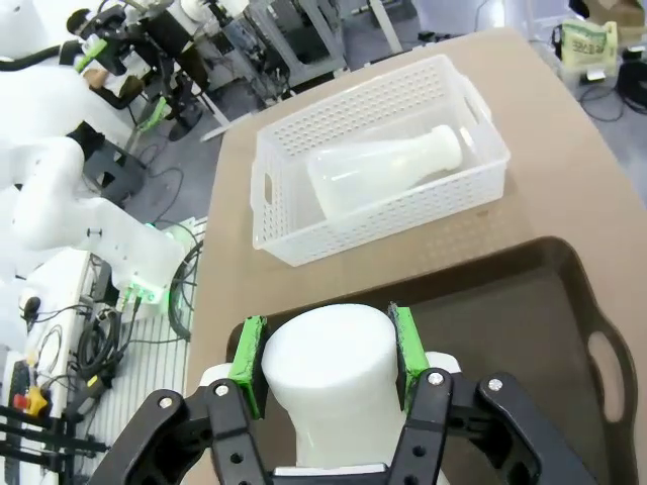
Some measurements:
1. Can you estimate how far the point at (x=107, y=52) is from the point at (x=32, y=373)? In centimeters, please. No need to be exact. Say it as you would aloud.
ninety-two centimetres
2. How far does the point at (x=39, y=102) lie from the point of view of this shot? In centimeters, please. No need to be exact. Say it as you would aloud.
two hundred twenty centimetres
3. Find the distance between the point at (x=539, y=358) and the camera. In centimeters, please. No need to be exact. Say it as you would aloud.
twenty-eight centimetres
